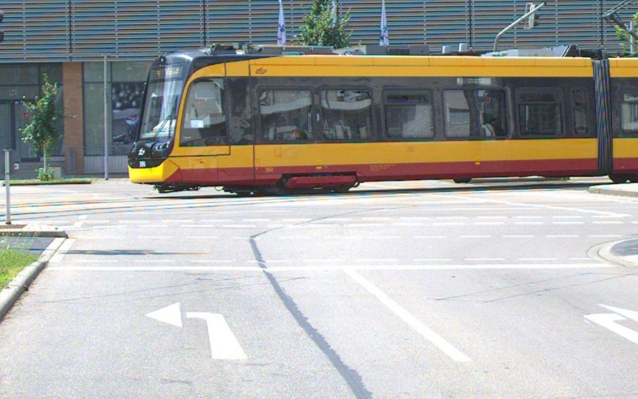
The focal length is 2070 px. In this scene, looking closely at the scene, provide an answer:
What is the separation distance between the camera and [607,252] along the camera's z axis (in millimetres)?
27331

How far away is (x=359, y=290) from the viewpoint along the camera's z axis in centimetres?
2075

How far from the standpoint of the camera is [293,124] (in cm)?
4910

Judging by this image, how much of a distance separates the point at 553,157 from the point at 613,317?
3502 cm

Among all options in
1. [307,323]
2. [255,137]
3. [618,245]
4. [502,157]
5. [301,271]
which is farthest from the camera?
[502,157]

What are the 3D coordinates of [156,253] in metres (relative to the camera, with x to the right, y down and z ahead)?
(-2.06, 0.69, 26.30)

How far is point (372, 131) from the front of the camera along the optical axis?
49668mm

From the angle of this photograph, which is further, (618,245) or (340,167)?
(340,167)

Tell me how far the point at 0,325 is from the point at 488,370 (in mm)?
4195

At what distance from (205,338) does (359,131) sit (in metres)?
34.2

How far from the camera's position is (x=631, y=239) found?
30532 mm

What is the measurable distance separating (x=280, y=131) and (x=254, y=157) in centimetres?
97

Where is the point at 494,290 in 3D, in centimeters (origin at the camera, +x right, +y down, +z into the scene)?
(177, 91, 2083)

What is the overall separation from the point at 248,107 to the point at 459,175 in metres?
6.05

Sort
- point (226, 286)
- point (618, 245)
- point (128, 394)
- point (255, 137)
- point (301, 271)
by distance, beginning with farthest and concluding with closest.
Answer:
point (255, 137)
point (618, 245)
point (301, 271)
point (226, 286)
point (128, 394)

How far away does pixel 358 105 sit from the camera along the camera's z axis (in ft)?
172

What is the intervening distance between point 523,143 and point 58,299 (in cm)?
3378

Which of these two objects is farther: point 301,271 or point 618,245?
point 618,245

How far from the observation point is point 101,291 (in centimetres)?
2026

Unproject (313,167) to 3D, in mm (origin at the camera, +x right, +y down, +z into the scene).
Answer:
(-119, -760, 49004)

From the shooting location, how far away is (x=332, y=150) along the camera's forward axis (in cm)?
4924

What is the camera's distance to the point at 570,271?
23.7 metres

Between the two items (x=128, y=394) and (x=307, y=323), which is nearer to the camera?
(x=128, y=394)
